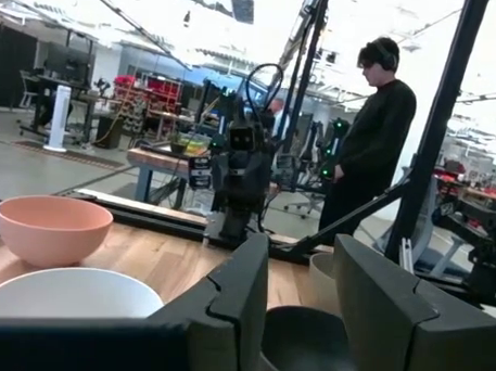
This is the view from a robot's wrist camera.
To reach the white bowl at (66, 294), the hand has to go left.
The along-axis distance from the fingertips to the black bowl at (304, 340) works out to twenty-four centimetres.
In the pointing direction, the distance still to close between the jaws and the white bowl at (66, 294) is twenty-one centimetres.
